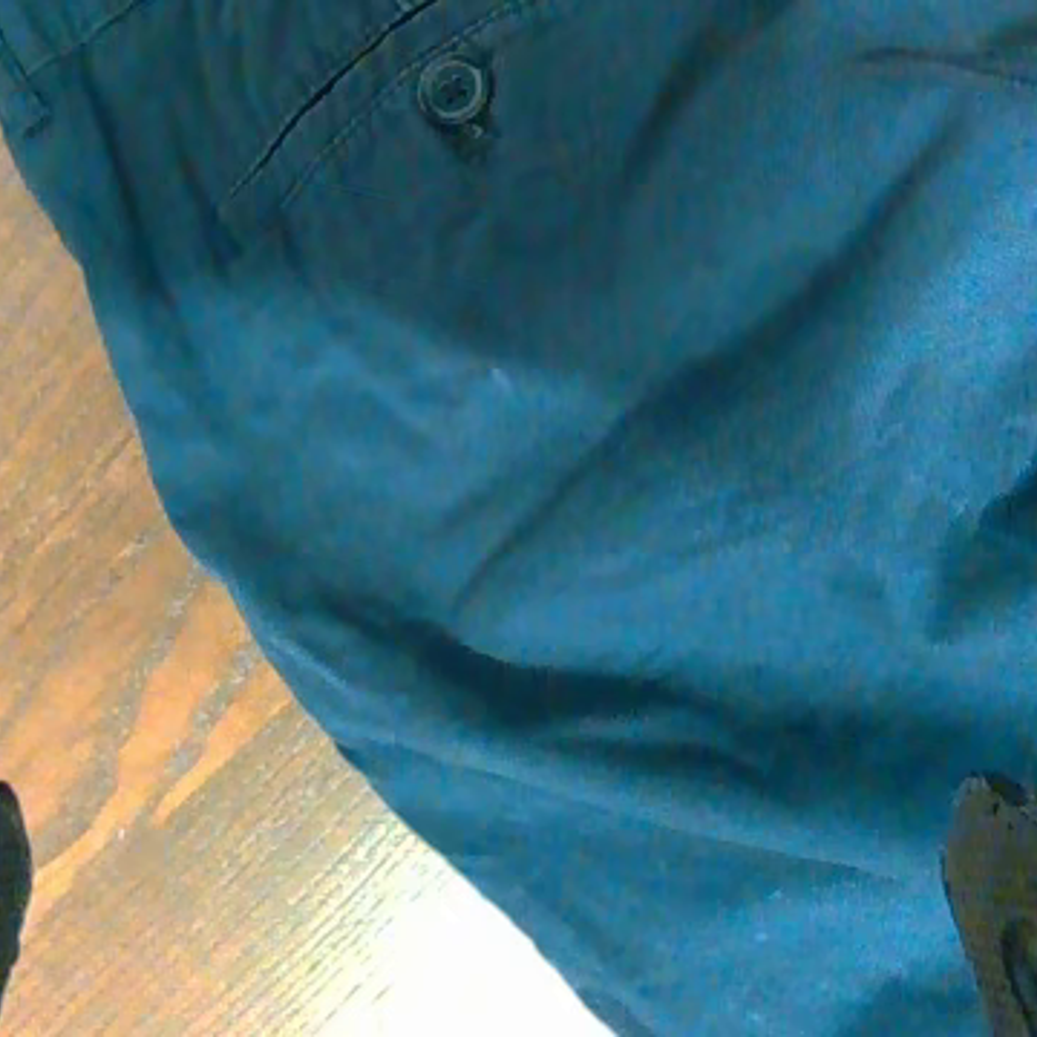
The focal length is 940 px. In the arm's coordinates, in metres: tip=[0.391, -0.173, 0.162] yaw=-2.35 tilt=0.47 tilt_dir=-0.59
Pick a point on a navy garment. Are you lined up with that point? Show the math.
Navy garment: pixel (764, 361)
Spot straight below the gripper: (527, 685)
Gap right in the image: about 0.047 m
Gap up in the image: about 0.068 m
Image right, in the arm's axes = (cos(yaw), sin(yaw)) = (cos(-2.35), sin(-2.35)) = (-0.703, -0.711)
Image up, in the arm's axes = (-sin(yaw), cos(yaw)) = (0.711, -0.703)
Move = gap right * image right + gap up * image up = 0.047 * (-0.703, -0.711) + 0.068 * (0.711, -0.703) = (0.015, -0.081) m
Goal = tip + move = (0.391, -0.173) + (0.015, -0.081) = (0.406, -0.254) m
Length of the move = sqrt(0.015^2 + (-0.081)^2) = 0.082 m
Lined up (within 0.02 m)? 0.082 >= 0.02, so no
